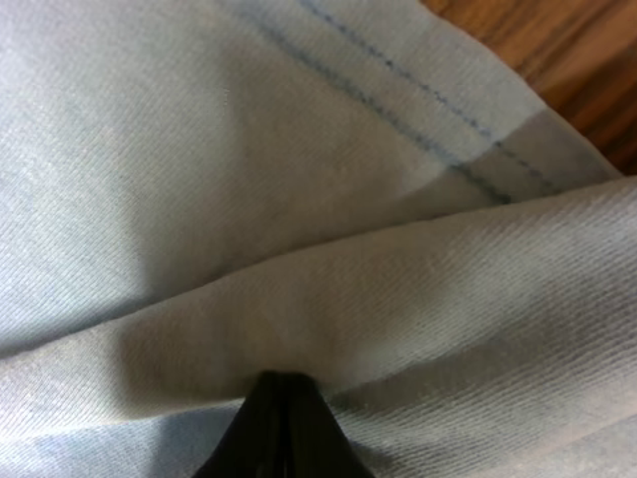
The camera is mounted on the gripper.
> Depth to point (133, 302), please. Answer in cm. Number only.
8.7
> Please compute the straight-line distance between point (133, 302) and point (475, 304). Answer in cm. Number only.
6.6
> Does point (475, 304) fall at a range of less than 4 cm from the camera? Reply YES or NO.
NO
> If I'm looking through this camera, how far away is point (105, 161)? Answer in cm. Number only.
7.6
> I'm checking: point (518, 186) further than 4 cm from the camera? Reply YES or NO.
YES
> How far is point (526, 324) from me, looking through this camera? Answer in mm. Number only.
76
